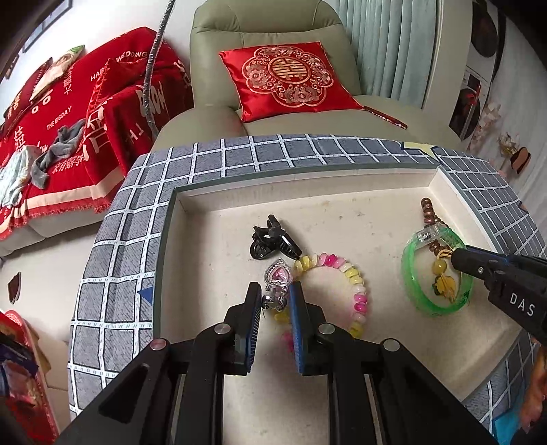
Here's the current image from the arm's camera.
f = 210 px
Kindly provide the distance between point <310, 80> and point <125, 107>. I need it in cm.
60.1 cm
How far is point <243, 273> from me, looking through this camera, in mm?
148 mm
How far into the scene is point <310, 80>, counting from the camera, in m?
0.560 m
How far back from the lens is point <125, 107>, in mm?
435 mm
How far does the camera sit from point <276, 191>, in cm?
18.3 cm
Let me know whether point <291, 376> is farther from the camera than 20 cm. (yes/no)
No
